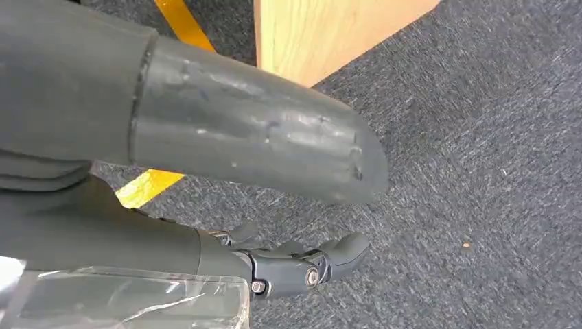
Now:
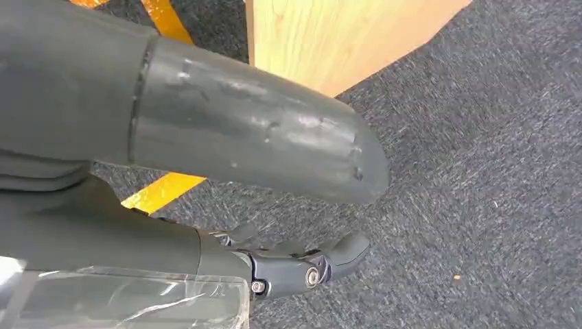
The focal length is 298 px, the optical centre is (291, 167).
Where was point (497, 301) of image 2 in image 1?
[506, 267]
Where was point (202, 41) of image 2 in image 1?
[203, 16]
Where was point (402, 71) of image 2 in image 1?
[408, 40]
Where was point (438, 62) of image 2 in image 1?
[445, 28]
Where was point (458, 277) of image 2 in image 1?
[467, 245]
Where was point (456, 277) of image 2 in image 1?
[465, 245]
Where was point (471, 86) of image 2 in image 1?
[479, 53]
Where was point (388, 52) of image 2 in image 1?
[393, 18]
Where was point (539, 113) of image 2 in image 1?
[550, 78]
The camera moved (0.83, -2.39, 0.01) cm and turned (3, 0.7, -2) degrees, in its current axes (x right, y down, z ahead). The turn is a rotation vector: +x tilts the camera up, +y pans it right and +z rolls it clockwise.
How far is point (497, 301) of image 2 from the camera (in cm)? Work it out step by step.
In image 1: (506, 267)
Lens distortion: small
Without the rotation = (506, 267) rotated by (-3, -0.7, 2) degrees = (501, 291)
Parallax in y = 291 − 301 = -10 px
Pixels from centre = 291 − 167 = 124 px
Depth = (focal length × move down − pixels from centre × move ahead) ÷ parallax = (298 × (-2.39) − 124 × 0.01) ÷ (-10) = (-712.22 − 1.24) ÷ (-10) = -713.46 ÷ (-10) = 71.3 cm
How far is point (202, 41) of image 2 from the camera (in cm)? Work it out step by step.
In image 1: (203, 16)
Lens distortion: small
Without the rotation = (203, 16) rotated by (-3, -0.7, 2) degrees = (206, 32)
Parallax in y = 32 − 41 = -9 px, too small to triangulate
Depth by eye ≈ 71.8 cm
